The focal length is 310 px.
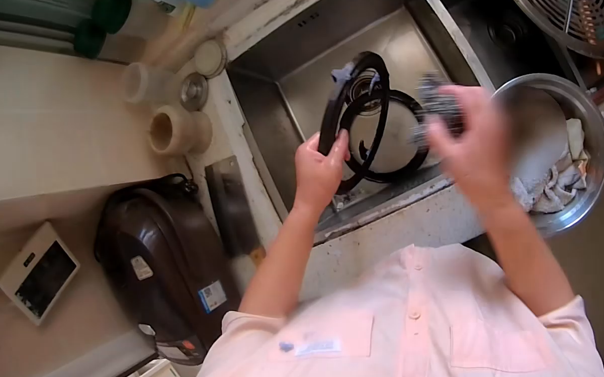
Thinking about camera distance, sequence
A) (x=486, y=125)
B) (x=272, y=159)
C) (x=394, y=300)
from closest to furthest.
(x=486, y=125) → (x=394, y=300) → (x=272, y=159)

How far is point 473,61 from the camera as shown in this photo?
0.41 meters

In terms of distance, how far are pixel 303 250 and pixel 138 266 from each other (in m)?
0.29

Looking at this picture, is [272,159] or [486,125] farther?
[272,159]

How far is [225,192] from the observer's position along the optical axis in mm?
627

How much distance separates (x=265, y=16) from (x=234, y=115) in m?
0.21

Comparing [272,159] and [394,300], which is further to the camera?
[272,159]

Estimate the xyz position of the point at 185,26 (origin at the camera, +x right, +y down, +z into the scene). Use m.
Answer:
(-0.253, -0.330, 0.549)

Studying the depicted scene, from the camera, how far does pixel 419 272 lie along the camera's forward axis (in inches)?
14.11

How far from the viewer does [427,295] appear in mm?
307

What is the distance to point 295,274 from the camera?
0.40m

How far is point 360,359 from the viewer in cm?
24.1

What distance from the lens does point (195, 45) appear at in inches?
23.69

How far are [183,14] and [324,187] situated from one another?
0.47 m

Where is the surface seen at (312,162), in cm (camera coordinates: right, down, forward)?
(1.2, -3.2, 37.5)

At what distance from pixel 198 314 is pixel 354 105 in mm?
561

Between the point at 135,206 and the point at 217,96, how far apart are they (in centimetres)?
28.2

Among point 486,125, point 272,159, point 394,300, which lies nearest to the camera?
point 486,125

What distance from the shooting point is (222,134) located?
0.62 metres

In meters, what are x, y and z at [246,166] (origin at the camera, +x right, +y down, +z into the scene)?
(-0.110, -0.043, 0.603)

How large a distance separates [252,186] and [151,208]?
20.3cm

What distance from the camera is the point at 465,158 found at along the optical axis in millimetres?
252
